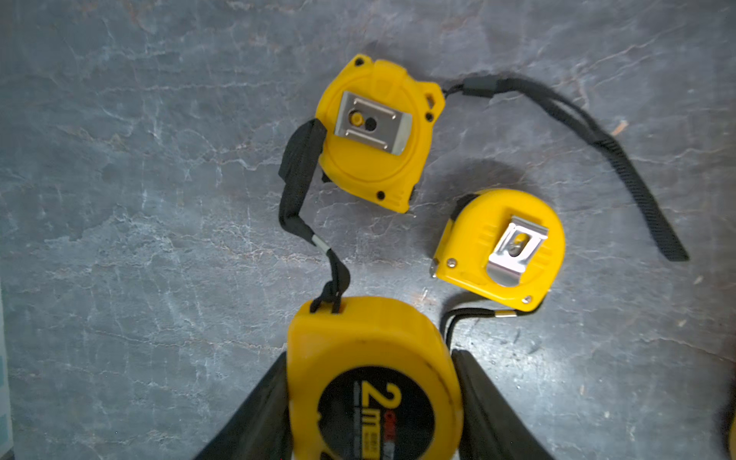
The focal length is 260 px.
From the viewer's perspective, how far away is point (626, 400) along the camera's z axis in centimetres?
15.8

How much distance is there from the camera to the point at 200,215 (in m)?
0.165

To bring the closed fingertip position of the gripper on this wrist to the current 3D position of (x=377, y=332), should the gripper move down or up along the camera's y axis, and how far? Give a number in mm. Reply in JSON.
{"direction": "up", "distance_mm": 22}

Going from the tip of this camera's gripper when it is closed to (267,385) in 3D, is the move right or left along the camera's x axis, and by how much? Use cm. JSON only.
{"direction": "left", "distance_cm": 2.8}

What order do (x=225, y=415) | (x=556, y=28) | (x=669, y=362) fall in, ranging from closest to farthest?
(x=556, y=28), (x=669, y=362), (x=225, y=415)

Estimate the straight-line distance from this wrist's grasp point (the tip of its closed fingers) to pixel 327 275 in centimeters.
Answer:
7.6

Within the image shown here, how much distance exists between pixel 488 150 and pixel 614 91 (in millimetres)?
67

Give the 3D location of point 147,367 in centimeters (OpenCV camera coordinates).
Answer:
(-16.4, 9.9, 18.7)

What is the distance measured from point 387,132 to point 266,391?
102 mm

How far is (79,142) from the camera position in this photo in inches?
6.50

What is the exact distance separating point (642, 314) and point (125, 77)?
1.100ft

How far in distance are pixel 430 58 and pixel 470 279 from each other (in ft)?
0.368

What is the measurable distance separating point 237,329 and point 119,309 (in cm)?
8.8

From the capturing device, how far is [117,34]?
0.500 ft

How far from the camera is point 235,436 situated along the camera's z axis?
0.179 feet

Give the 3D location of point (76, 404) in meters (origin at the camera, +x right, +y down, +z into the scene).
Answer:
(-0.228, 0.131, 0.199)

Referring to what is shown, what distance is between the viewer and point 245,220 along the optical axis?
0.163m

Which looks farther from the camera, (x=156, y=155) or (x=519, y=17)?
(x=156, y=155)

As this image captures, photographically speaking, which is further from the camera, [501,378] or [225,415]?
[225,415]

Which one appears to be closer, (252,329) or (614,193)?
(614,193)

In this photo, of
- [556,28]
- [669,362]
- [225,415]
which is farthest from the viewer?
[225,415]

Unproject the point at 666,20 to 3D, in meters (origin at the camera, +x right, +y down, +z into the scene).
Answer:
(0.146, -0.094, 0.127)

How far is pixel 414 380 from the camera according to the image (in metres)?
0.072

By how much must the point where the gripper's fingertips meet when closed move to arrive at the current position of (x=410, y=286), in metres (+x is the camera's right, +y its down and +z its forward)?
(0.024, -0.014, 0.065)

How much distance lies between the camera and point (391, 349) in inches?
2.81

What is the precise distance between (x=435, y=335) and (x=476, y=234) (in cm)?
6.5

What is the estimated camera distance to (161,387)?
7.43 inches
